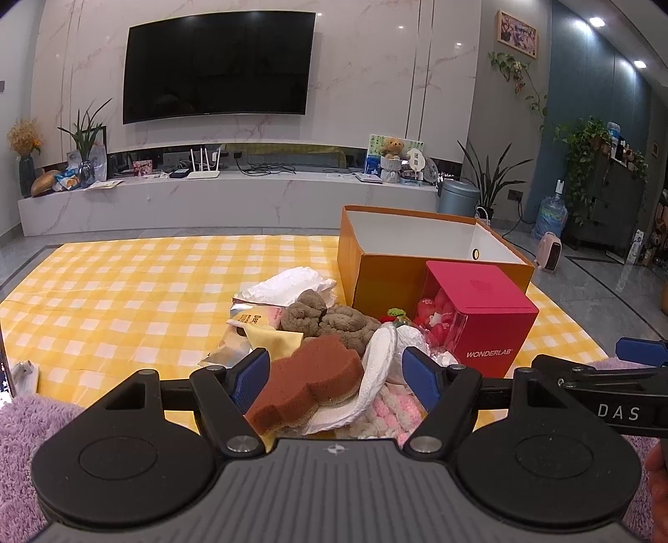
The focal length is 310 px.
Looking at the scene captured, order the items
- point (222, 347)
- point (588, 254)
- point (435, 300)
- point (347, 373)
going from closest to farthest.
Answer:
1. point (347, 373)
2. point (222, 347)
3. point (435, 300)
4. point (588, 254)

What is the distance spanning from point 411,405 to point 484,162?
2271 millimetres

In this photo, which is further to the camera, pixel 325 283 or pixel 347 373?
pixel 325 283

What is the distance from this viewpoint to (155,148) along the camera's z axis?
65.94 inches

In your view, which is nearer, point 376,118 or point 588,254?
point 376,118

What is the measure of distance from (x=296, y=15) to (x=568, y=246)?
281.0cm

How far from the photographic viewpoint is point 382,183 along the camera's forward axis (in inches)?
72.79

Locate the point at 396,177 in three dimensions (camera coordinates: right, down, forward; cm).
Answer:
(38.6, -63.9, 189.6)

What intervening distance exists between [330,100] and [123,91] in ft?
4.411

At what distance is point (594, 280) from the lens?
1.686m

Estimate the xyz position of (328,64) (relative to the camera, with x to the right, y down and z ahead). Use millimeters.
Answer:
(-43, -1304, 1591)

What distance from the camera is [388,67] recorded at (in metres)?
1.640

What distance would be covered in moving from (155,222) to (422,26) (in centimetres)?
213.9

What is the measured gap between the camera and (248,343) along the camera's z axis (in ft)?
1.086

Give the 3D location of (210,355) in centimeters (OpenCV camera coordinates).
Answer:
(-14.3, 8.8, 33.0)

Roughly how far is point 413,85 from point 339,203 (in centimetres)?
95.6

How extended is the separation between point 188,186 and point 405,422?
175.8cm

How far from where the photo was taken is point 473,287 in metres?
0.340

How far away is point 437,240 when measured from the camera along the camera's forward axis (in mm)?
613

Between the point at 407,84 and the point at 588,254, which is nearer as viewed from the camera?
the point at 407,84

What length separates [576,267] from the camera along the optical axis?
1.866 meters

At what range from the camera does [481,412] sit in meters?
0.299

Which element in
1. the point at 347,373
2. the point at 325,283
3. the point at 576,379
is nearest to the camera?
the point at 576,379
